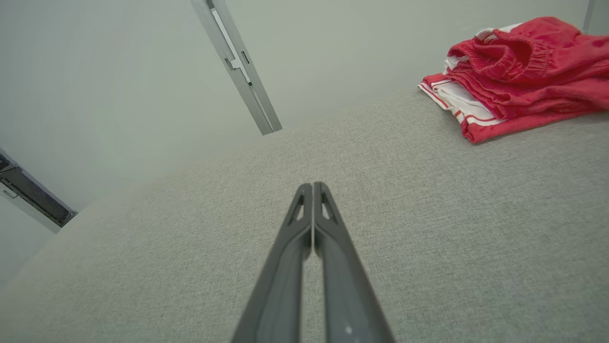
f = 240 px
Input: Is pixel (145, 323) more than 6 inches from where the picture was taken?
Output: yes
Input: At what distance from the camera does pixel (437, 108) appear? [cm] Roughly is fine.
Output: Somewhere near 32 centimetres.
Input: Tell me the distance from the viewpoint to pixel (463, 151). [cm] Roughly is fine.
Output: About 24 centimetres from the camera.
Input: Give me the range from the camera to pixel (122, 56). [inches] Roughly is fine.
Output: It's roughly 27 inches from the lens.
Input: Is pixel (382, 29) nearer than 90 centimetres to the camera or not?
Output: yes
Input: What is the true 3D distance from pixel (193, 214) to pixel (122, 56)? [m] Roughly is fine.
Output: Close to 0.66 metres.
